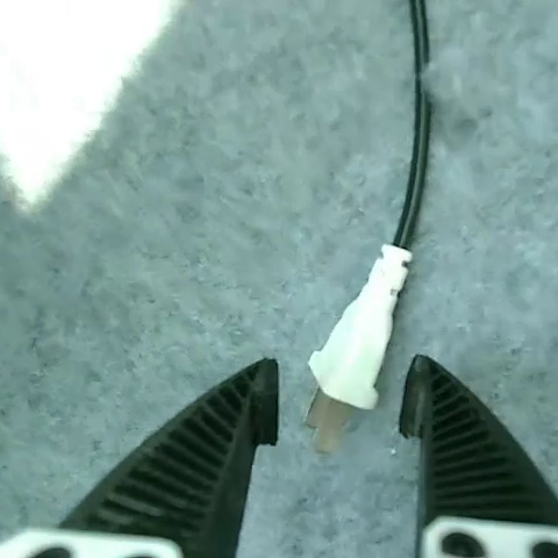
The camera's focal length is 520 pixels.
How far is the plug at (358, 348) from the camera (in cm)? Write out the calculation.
Real span ≈ 1.5 cm
Edges: (327, 341), (384, 355)
Span in the image = √((384 - 327)² + (355 - 341)²) = 59 px
Depth = focal length · real span / span in the image = 520 · 1.5 / 59 = 13.2 cm
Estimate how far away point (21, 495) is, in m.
0.168
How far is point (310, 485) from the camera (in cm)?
15.5
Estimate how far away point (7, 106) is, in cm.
13.7
